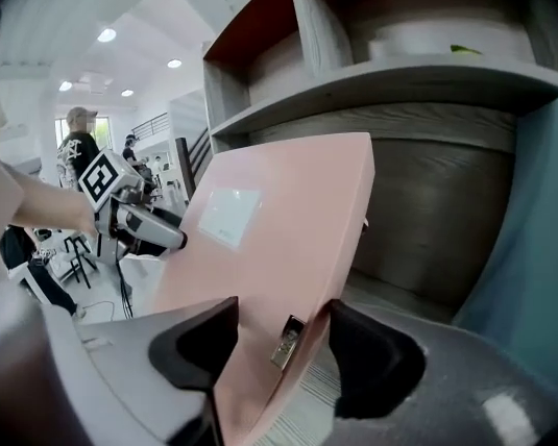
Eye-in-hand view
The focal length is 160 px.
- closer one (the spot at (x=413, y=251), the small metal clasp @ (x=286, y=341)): The small metal clasp @ (x=286, y=341).
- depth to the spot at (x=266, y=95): 342 millimetres.
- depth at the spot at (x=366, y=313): 75 millimetres.
